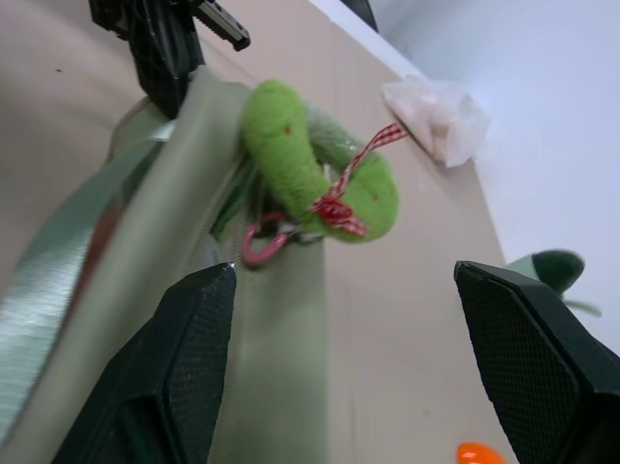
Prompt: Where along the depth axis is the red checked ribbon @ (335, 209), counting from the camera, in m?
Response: The camera is 0.148m from the red checked ribbon @ (335, 209).

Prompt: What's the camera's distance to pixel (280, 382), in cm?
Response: It's 15.0cm away.

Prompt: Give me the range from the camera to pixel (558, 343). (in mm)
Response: About 64mm from the camera.

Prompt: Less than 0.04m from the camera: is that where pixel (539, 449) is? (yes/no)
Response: no

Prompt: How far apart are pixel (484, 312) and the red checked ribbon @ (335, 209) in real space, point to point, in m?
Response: Around 0.073m, point to point.

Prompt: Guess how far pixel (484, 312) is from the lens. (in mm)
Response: It's roughly 87mm from the lens.

